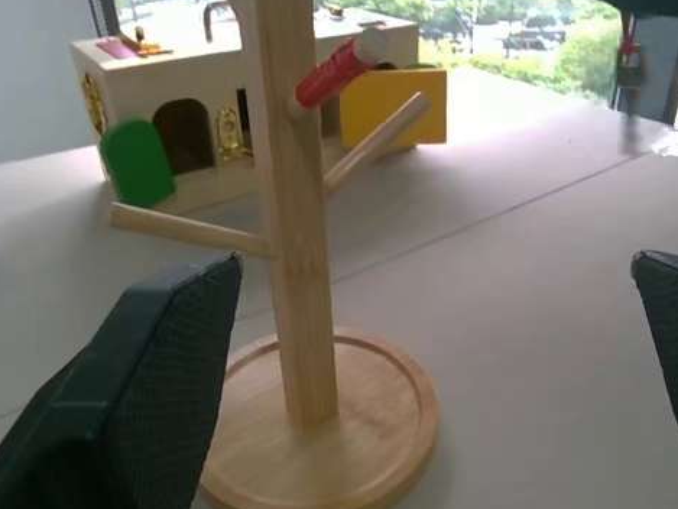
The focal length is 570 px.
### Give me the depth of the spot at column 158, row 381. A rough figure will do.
7 centimetres.

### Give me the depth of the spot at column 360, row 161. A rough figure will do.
22 centimetres.

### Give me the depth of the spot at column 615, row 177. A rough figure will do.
52 centimetres.

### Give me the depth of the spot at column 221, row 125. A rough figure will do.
51 centimetres.

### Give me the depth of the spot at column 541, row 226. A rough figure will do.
44 centimetres.

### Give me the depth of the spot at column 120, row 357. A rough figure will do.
7 centimetres.

